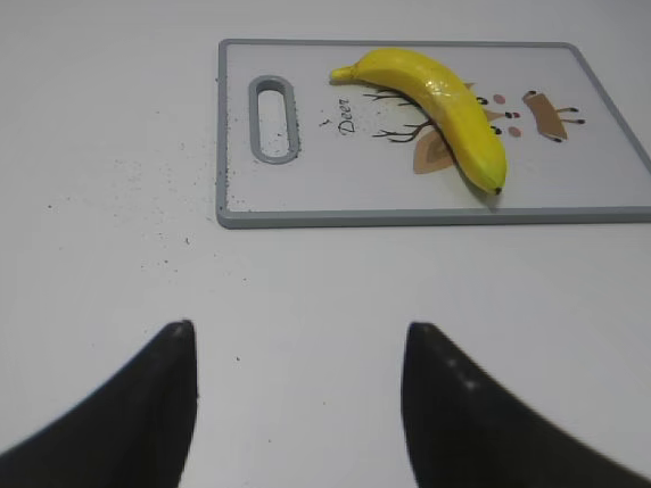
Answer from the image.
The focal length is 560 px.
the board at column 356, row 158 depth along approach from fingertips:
34.3 centimetres
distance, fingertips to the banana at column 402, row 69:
41.1 centimetres
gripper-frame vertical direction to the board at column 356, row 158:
down
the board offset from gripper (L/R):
5.1 centimetres to the right
